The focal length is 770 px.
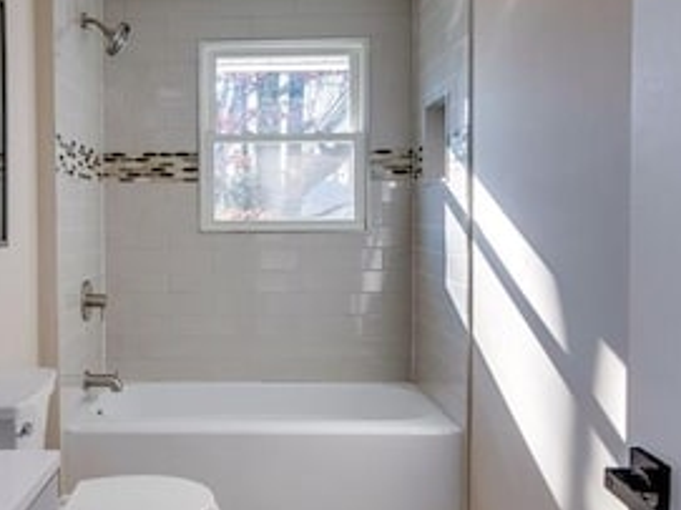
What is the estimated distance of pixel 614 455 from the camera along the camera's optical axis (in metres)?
1.87

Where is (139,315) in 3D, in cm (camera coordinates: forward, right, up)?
(387, -104, -31)

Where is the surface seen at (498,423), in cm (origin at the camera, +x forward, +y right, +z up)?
(277, 52, -56)

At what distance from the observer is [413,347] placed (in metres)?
4.02

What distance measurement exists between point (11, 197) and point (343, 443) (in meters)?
1.58

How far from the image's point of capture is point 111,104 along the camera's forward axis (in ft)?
12.5

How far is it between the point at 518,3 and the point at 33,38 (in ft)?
5.57

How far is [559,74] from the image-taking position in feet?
6.98

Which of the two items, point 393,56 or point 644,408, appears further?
point 393,56

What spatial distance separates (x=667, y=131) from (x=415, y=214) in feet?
9.80

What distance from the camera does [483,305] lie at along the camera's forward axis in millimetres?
2863

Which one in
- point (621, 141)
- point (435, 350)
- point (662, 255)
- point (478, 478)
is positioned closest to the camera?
point (662, 255)

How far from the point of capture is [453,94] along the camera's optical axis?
3183mm

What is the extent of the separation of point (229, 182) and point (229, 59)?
0.64 metres

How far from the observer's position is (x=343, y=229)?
3958 mm

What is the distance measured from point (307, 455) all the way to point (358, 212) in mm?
1352

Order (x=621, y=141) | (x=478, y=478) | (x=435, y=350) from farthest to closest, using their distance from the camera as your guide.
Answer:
(x=435, y=350) → (x=478, y=478) → (x=621, y=141)

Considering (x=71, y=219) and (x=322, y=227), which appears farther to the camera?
(x=322, y=227)

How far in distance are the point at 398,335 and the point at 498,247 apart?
1.41m

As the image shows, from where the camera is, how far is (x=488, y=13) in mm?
2727

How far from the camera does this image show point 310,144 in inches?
156

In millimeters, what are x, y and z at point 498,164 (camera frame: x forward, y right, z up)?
(2653, 508, 306)

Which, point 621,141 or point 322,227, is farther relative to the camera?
point 322,227
